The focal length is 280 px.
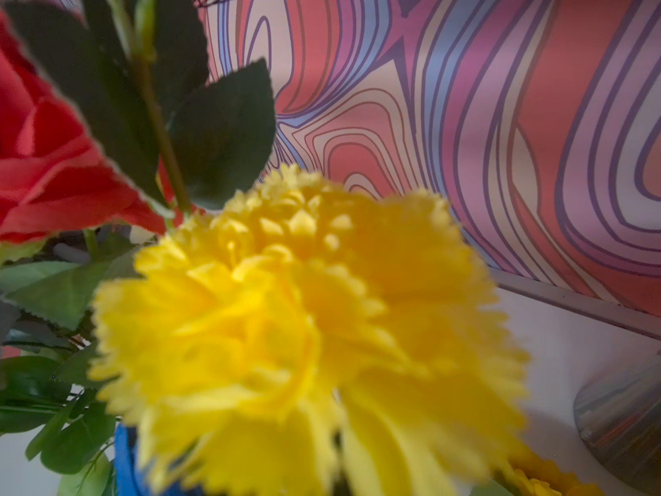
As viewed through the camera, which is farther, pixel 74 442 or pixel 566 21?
pixel 566 21

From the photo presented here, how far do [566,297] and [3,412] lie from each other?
1.781 ft

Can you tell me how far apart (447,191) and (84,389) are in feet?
1.337

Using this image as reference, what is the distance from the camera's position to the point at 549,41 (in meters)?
0.238

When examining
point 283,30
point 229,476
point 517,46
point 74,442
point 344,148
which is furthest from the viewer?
point 344,148

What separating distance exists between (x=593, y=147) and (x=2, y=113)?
38.3 cm

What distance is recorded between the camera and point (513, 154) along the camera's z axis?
31.1 centimetres

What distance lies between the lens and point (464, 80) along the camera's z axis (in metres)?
0.283

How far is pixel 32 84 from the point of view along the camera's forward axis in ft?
0.203

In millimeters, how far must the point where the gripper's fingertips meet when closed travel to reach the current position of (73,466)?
147

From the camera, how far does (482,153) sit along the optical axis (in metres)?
0.325

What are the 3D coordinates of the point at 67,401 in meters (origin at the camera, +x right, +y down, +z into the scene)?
(-0.167, 0.091, 0.155)

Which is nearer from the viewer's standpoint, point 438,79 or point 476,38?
point 476,38

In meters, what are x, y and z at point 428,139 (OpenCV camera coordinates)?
(0.112, -0.120, 0.345)

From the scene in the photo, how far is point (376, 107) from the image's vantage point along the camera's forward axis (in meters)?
0.349

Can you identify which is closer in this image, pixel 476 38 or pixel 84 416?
pixel 84 416

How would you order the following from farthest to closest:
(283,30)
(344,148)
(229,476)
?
(344,148) → (283,30) → (229,476)

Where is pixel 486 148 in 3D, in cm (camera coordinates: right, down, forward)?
(16.3, -9.8, 32.0)

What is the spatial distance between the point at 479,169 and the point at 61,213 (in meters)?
0.371

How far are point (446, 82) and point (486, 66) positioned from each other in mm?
34

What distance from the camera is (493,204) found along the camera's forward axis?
0.365 metres

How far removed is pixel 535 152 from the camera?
0.986 feet

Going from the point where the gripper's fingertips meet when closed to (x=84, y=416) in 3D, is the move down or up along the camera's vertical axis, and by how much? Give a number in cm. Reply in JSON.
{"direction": "down", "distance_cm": 4.4}

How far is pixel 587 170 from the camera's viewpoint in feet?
0.954

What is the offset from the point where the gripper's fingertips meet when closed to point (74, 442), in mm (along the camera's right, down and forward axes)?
(-133, 53, 45)

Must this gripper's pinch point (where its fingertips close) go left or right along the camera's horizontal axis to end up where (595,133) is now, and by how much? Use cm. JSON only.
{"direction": "right", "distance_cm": 23.4}

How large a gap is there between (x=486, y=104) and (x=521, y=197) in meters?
0.110
